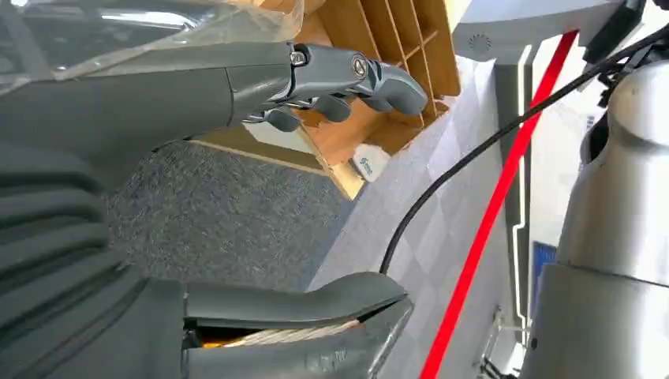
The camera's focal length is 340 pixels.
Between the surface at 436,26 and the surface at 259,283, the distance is 120 centimetres.
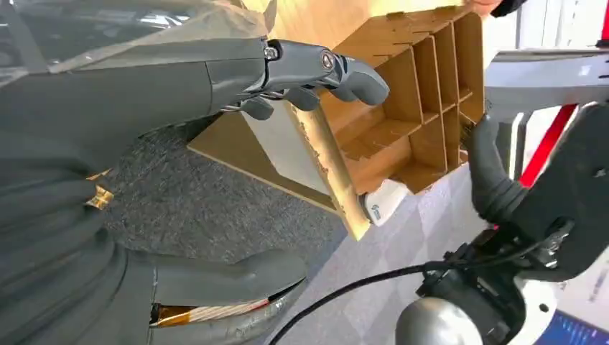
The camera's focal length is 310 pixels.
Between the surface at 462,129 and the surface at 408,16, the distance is 15 centimetres.
